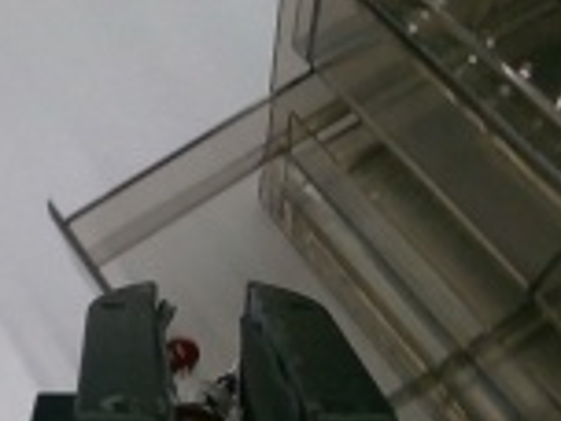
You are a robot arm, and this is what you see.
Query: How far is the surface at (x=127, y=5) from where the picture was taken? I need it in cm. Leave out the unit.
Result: 30.6
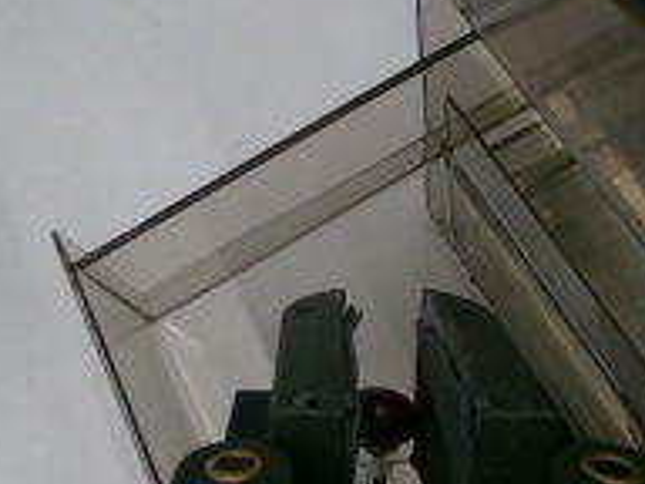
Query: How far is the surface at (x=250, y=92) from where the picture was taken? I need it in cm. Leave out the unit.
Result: 20.1
